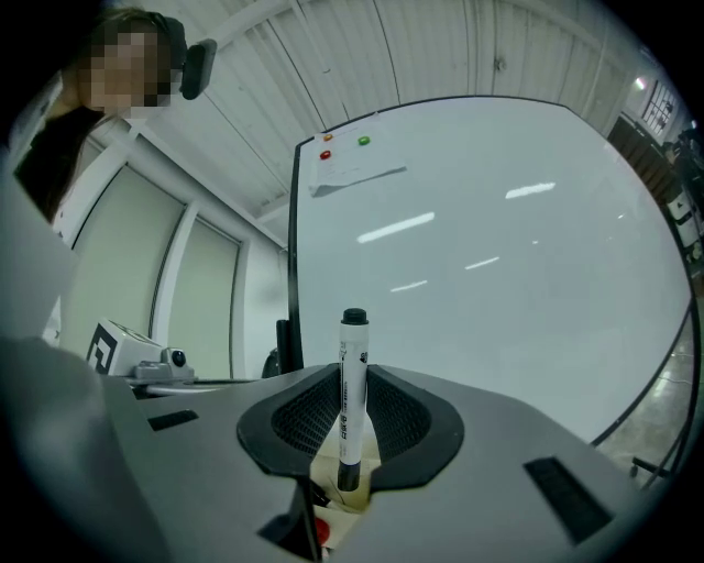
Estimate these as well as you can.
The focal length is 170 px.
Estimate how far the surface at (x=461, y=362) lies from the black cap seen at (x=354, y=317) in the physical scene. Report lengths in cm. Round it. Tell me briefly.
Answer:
It's about 15 centimeters.
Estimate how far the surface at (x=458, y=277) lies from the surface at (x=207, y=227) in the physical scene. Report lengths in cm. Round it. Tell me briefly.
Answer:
It's about 231 centimeters.
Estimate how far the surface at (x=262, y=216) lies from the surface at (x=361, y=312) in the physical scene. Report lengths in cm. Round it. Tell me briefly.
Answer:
It's about 204 centimeters.
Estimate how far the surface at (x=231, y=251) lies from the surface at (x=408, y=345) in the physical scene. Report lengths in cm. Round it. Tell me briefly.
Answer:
It's about 228 centimeters.
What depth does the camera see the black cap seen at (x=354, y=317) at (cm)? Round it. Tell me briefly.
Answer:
It's roughly 10 centimeters from the lens.
